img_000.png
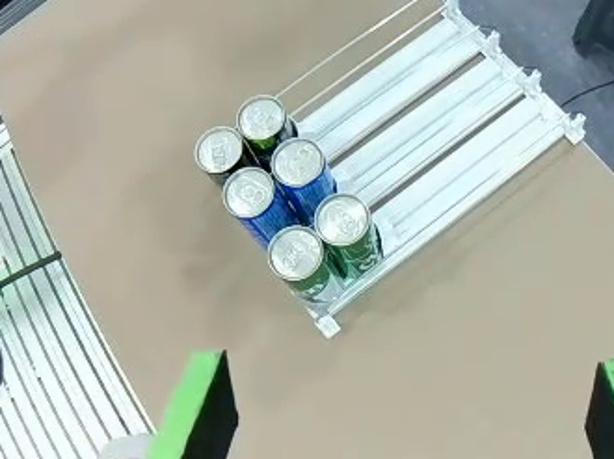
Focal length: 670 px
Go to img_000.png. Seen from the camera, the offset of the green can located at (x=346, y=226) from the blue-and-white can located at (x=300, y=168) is 4.6 cm to the right, 5.3 cm down and 2.3 cm back.
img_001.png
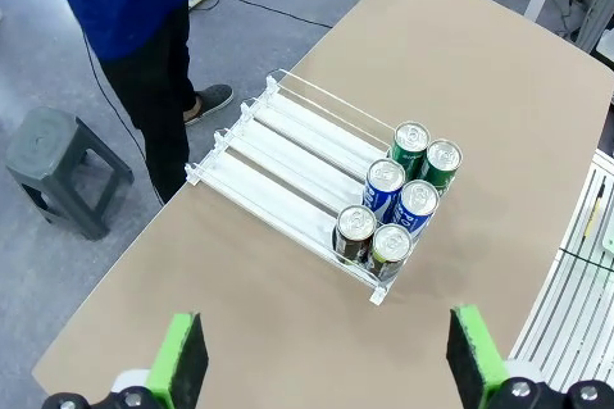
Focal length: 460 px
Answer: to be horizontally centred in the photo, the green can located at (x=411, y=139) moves left.
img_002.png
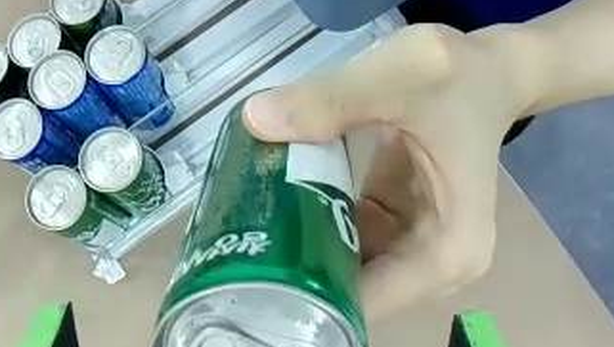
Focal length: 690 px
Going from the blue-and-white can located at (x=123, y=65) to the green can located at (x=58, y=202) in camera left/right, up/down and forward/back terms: 4.7 cm to the left, 10.8 cm down and 3.1 cm back.
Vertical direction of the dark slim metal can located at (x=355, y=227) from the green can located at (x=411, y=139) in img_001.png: down
